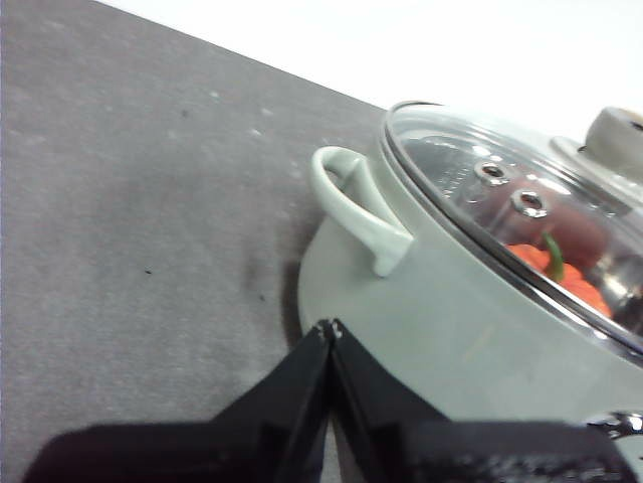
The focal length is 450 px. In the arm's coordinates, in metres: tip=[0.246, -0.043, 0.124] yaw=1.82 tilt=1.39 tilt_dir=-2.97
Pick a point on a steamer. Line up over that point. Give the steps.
Steamer: at (452, 323)
Spot straight below the gripper: below the image
Offset right in the image: about 0.059 m
Offset up in the image: about 0.043 m
Image right, in the arm's axes = (cos(yaw), sin(yaw)) = (cos(1.82), sin(1.82)) = (-0.247, 0.969)
Image up, in the arm's axes = (-sin(yaw), cos(yaw)) = (-0.969, -0.247)
Move = offset right * image right + offset up * image up = 0.059 * (-0.247, 0.969) + 0.043 * (-0.969, -0.247) = (-0.056, 0.047) m
Target = tip + move = (0.246, -0.043) + (-0.056, 0.047) = (0.190, 0.004) m
Length of the move = sqrt((-0.056)^2 + 0.047^2) = 0.073 m
Lined up before the move (within 0.02 m)? 0.073 >= 0.02, so no
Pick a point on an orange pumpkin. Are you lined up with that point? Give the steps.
Orange pumpkin: at (569, 278)
Spot straight below the gripper: below the image
Offset right in the image: about 0.161 m
Offset up in the image: about 0.124 m
Image right, in the arm's axes = (cos(yaw), sin(yaw)) = (cos(1.82), sin(1.82)) = (-0.247, 0.969)
Image up, in the arm's axes = (-sin(yaw), cos(yaw)) = (-0.969, -0.247)
Move = offset right * image right + offset up * image up = 0.161 * (-0.247, 0.969) + 0.124 * (-0.969, -0.247) = (-0.160, 0.125) m
Target = tip + move = (0.246, -0.043) + (-0.160, 0.125) = (0.086, 0.082) m
Length of the move = sqrt((-0.160)^2 + 0.125^2) = 0.203 m
Lined up (within 0.02 m)? 0.203 >= 0.02, so no
